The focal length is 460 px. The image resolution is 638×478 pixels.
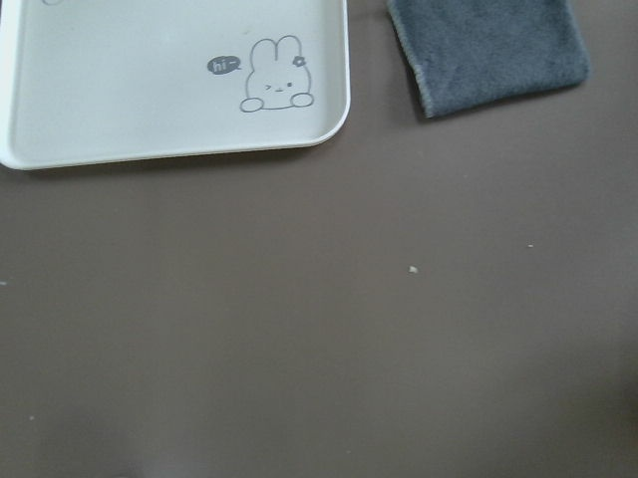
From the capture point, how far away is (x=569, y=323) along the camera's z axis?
12.50 inches

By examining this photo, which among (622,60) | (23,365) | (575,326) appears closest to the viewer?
(575,326)

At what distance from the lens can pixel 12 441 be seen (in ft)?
1.181

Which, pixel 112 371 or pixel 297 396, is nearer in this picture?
pixel 297 396

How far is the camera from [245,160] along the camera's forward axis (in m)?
0.369

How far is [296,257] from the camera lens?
351 mm

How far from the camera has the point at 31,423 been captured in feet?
1.182

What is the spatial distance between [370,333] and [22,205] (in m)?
0.311

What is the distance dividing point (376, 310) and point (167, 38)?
289mm

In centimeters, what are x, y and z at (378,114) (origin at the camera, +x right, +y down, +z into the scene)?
(4.5, -9.6, 35.9)

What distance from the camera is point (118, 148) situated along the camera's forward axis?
38.5 centimetres

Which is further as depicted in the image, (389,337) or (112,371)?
(112,371)

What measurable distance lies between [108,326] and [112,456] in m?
0.098

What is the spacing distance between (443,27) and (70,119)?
0.318m

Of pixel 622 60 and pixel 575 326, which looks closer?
pixel 575 326

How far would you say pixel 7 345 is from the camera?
374 millimetres

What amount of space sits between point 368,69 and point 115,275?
0.261 metres

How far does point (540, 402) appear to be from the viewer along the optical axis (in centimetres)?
31.2

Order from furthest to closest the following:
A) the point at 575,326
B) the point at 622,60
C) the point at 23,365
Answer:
the point at 23,365 > the point at 622,60 > the point at 575,326

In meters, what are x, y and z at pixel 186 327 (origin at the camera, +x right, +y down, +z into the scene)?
(-0.103, 0.069, 0.355)

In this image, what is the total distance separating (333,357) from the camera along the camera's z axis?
336 mm

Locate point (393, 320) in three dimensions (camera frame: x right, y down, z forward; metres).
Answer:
(0.053, 0.060, 0.334)

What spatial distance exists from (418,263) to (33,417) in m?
0.322
